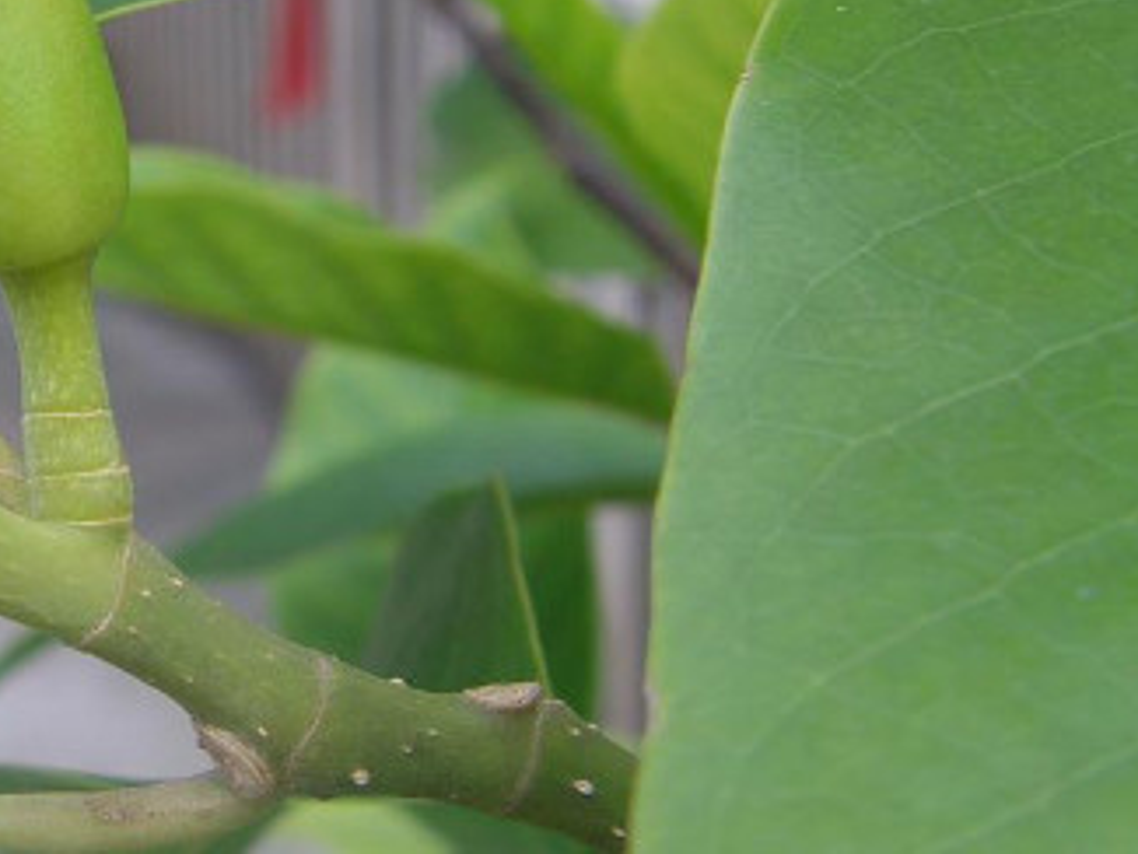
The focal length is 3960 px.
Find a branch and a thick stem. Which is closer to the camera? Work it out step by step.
Branch: pixel (558, 127), depth ≈ 49.0 cm
Thick stem: pixel (68, 400), depth ≈ 24.6 cm
Depths: 24.6 < 49.0
Closer: thick stem
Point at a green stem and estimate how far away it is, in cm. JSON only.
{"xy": [204, 659], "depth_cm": 24.3}
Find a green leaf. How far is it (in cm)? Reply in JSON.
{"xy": [341, 285], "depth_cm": 44.4}
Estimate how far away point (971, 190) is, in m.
0.24
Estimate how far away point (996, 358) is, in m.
0.23
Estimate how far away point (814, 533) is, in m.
0.22
